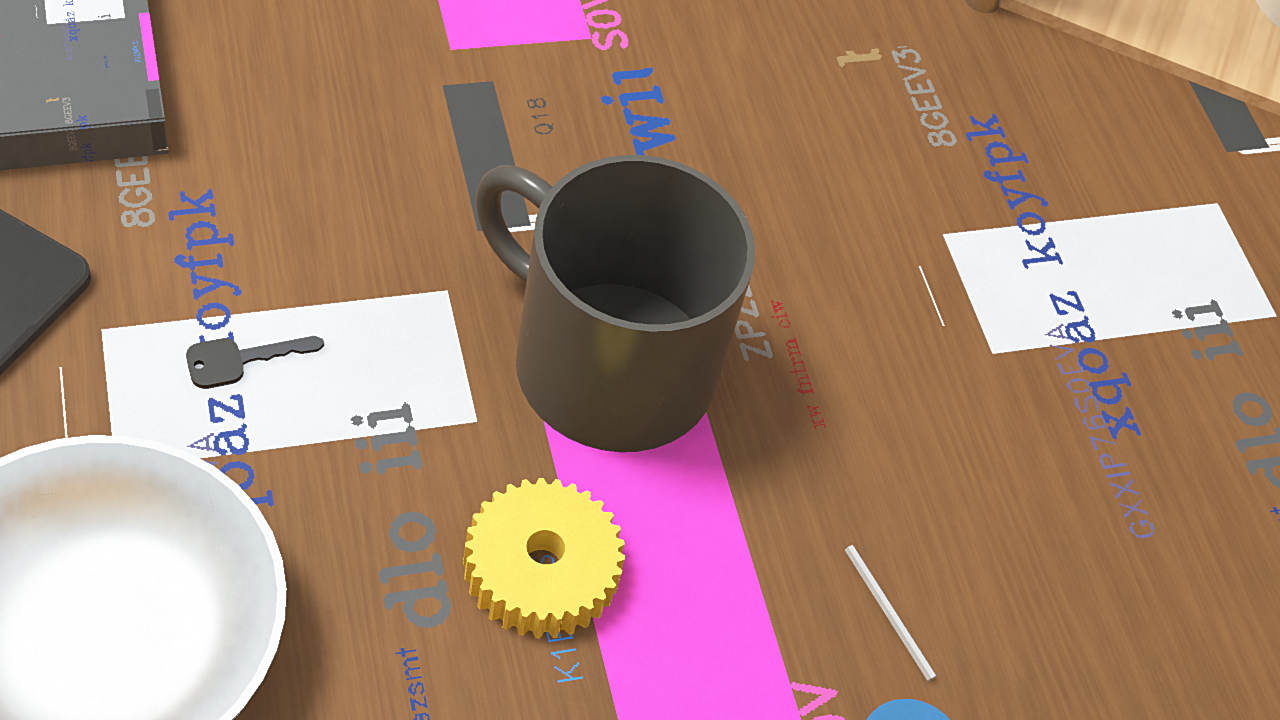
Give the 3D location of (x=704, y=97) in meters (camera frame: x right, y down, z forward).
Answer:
(0.030, -0.121, 0.827)

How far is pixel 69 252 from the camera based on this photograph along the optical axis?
0.720m

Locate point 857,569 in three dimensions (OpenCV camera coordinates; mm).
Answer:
(84, 81, 695)

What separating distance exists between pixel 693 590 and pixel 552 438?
0.276 ft

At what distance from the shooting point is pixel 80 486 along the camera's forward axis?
2.137 feet

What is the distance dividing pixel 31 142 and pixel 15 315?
0.083 m

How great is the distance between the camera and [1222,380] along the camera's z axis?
2.543ft

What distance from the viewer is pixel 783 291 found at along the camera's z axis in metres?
0.769

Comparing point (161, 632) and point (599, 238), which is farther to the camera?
point (599, 238)

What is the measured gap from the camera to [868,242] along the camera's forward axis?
0.791 metres

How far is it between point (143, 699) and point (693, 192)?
0.275 metres

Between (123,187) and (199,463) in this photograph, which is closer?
(199,463)

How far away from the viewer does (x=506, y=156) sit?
31.12 inches

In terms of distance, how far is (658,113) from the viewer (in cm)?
81.7

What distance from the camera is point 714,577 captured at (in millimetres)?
686

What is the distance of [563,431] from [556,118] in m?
0.167

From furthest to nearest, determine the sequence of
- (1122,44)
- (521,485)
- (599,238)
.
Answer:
(1122,44)
(599,238)
(521,485)
